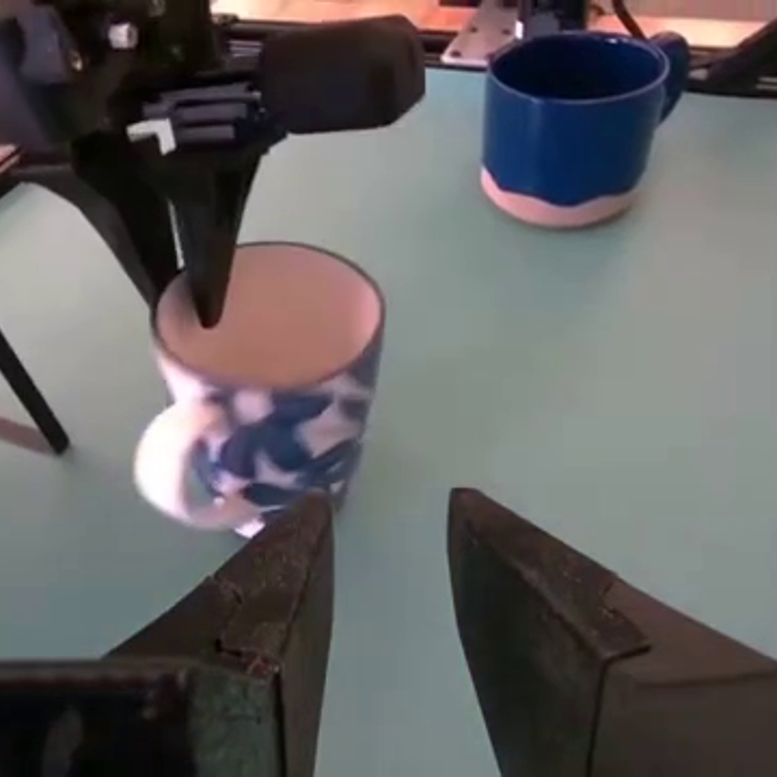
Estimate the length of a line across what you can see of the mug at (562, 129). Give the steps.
True span ~ 9.9 cm
Opposite edges: (484, 129), (655, 129)
Span in the image = 655 - 484 = 171 px
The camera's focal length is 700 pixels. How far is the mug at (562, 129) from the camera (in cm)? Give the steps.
Distance from the camera = focal length * true span / span in the image = 700 * 9.9 / 171 = 40.5 cm
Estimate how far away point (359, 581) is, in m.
0.297
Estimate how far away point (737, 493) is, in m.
0.306
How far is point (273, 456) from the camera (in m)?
0.256
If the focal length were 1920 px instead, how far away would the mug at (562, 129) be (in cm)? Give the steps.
Distance from the camera = focal length * true span / span in the image = 1920 * 9.9 / 171 = 111.2 cm
